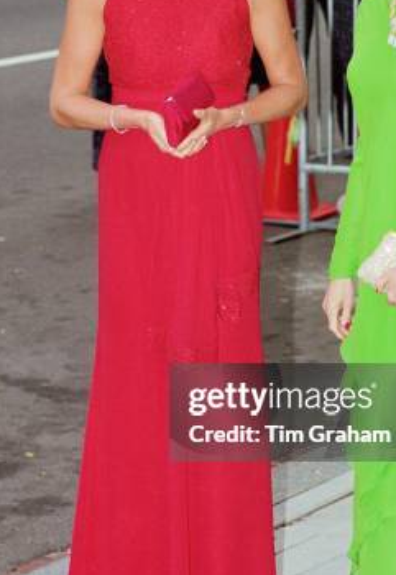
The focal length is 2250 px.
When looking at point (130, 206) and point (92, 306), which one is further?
point (92, 306)

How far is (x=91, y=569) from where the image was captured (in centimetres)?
557

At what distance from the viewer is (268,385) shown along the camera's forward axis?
6.00m

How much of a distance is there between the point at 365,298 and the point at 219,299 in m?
0.55

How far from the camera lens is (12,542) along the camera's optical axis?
676 centimetres

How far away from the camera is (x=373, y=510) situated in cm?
501

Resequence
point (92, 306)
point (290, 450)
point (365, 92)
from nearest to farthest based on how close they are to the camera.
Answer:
point (365, 92) → point (290, 450) → point (92, 306)

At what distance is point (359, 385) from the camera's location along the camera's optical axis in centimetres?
507

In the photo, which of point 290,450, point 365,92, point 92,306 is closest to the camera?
point 365,92

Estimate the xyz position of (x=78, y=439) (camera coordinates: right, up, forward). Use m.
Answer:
(-0.41, -0.53, 7.81)

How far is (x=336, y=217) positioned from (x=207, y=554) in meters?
5.88

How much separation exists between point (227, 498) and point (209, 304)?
1.55 feet

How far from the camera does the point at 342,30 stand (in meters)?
10.9

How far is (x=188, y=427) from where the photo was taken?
216 inches

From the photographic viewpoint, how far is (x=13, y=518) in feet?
22.9

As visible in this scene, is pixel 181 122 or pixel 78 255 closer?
pixel 181 122

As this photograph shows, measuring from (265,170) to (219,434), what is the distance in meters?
5.93

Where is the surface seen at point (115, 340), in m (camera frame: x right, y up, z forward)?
(-0.20, -0.13, 5.49)

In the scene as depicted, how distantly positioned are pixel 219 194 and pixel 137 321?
0.37 meters

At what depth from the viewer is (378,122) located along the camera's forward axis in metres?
4.91

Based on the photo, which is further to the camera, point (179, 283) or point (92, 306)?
point (92, 306)

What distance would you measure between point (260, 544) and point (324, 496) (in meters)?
1.19

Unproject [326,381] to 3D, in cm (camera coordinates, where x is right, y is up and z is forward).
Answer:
(47, -35, 826)
